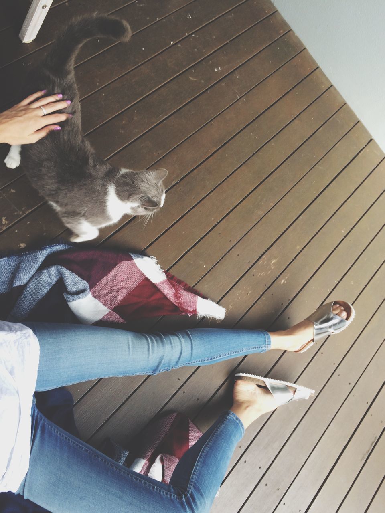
A string stretched from point (323, 192) to the silver sandal at (278, 388) would measure 0.7 meters.
From the lens, the silver sandal at (278, 388) is about 1.4 meters away.
Point (100, 439) sits 1.3 meters from the camera.
Judging by eye, point (270, 144) is 1.6 meters from the camera.
In camera coordinates, point (323, 192) has a depth of 1.7 meters.
